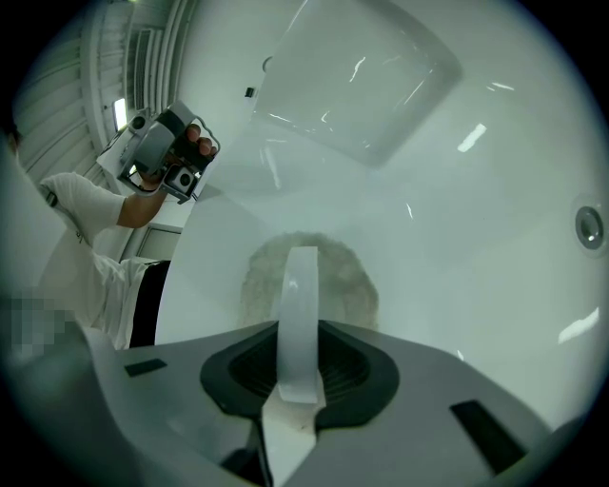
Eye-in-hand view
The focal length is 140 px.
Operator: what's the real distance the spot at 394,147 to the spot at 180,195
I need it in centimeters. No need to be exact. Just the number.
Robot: 54
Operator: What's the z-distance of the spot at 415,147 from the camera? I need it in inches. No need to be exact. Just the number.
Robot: 11
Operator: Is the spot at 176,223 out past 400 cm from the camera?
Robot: No
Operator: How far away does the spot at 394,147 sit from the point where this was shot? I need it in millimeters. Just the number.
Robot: 338
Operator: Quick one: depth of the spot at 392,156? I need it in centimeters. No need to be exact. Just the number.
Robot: 35
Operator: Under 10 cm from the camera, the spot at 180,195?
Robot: No
